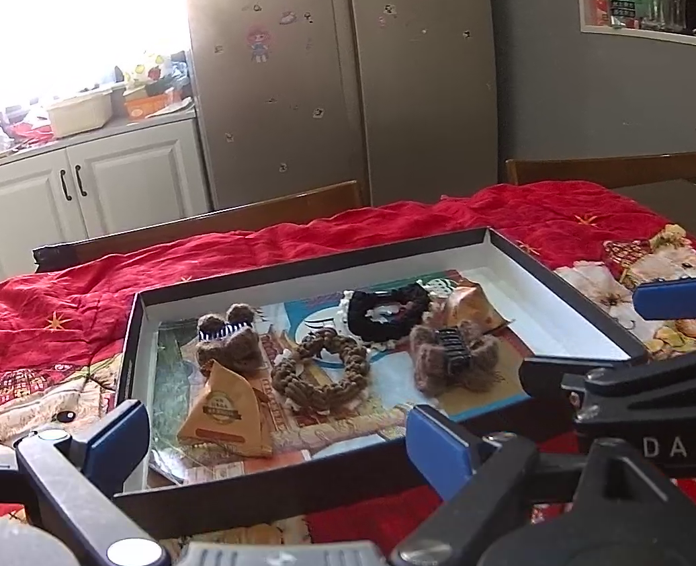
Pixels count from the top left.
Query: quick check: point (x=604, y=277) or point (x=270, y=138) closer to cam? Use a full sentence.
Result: Of point (x=604, y=277) and point (x=270, y=138), the shallower in depth is point (x=604, y=277).
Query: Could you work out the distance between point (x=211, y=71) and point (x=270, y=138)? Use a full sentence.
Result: In the real scene, point (x=211, y=71) and point (x=270, y=138) are separated by 24.5 cm, point to point.
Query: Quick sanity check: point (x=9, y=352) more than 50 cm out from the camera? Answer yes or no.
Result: No
